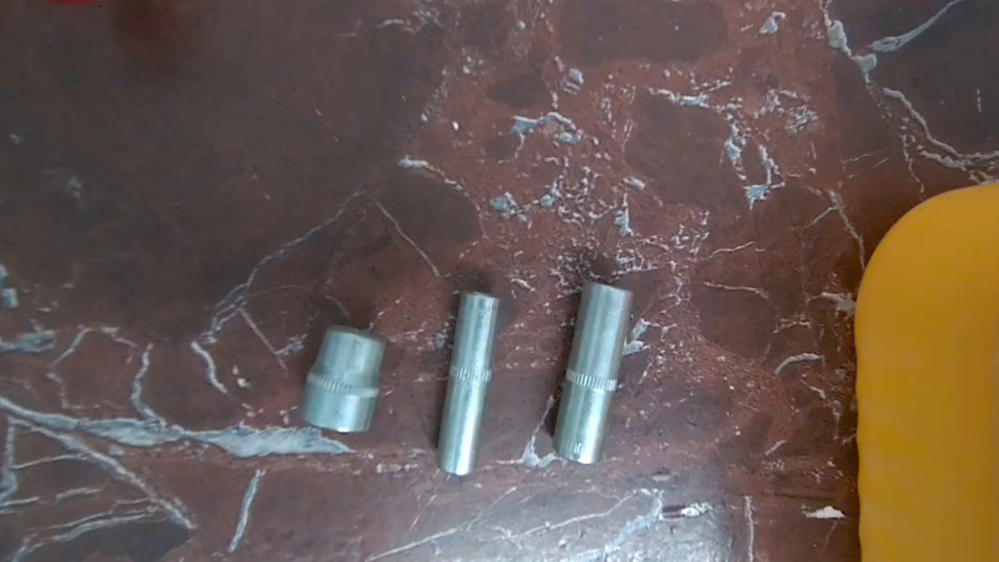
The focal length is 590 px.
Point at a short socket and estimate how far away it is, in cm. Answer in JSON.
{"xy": [340, 395], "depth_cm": 14.8}
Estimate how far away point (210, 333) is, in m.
0.155
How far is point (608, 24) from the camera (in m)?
0.174
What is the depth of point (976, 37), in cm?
20.5
